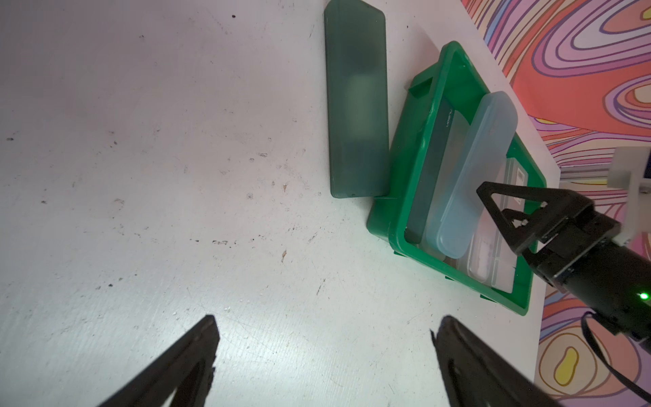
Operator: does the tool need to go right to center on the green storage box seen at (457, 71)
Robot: Yes
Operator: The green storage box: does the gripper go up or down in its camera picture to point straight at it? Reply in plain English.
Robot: Go up to aim at the green storage box.
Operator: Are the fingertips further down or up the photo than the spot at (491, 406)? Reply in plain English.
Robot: The fingertips are further up in the photo.
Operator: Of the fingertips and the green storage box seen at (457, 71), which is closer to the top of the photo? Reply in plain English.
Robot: The green storage box seen at (457, 71) is nearer the top of the photo than the fingertips.
